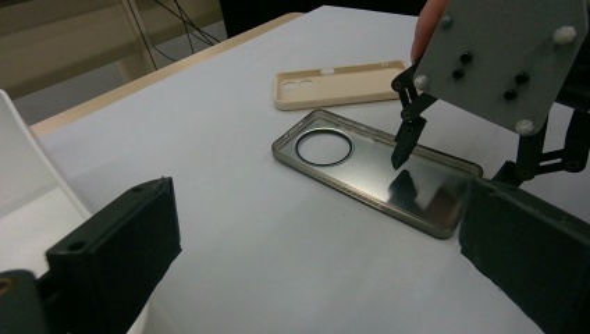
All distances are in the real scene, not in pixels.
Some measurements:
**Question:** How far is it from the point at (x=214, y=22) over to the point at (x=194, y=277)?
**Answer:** 1890 millimeters

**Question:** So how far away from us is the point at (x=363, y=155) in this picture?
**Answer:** 274 millimeters

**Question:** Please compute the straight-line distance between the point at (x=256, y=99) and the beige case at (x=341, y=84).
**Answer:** 108 millimeters

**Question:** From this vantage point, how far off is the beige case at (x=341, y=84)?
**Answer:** 377 millimeters

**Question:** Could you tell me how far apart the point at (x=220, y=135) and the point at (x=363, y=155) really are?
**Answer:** 151 millimeters

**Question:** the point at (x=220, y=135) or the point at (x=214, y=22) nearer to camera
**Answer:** the point at (x=220, y=135)

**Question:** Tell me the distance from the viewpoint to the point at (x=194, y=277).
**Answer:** 199 millimeters

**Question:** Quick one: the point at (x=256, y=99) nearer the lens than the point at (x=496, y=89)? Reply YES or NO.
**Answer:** NO

